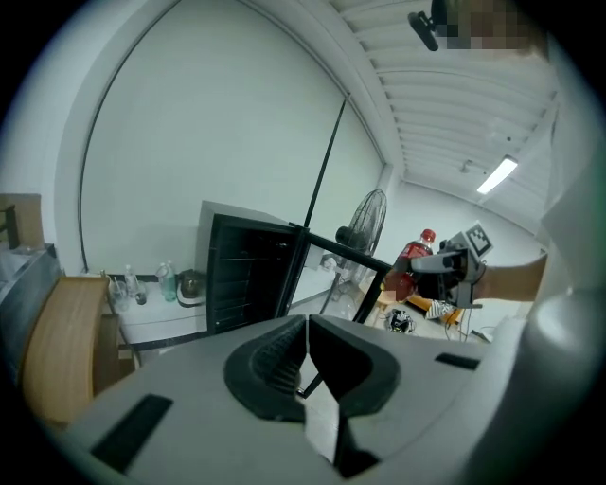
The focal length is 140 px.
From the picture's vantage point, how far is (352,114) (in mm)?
1360

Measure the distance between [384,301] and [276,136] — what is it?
2025 millimetres

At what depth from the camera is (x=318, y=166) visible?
52.23 inches

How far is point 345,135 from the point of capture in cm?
141.1

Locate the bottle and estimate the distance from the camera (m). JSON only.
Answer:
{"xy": [418, 249], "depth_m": 0.230}

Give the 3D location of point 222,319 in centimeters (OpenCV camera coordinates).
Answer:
(-57.6, 55.2, 86.1)

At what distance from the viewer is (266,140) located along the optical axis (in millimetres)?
888

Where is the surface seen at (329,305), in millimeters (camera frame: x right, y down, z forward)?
(126, 324, 688)

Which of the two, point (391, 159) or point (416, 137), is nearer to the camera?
point (416, 137)

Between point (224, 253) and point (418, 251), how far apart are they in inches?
24.87

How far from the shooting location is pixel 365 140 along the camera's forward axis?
173.2cm

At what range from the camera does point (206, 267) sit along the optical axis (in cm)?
42.0

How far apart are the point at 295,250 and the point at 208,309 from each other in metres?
0.43

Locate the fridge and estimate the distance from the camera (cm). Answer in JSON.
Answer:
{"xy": [248, 280], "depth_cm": 91.2}

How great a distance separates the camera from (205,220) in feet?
1.54

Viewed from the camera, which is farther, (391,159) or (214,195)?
(391,159)

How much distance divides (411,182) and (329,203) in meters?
2.71

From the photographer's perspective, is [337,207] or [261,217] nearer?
[261,217]

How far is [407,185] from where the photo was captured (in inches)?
113.22
